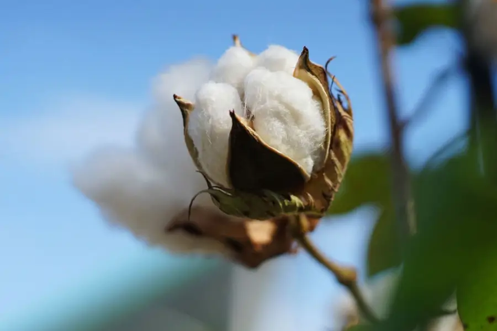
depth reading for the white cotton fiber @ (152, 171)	318 mm
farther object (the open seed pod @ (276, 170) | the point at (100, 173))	the point at (100, 173)
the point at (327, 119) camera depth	268 mm
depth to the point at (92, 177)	319 mm
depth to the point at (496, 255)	266 mm
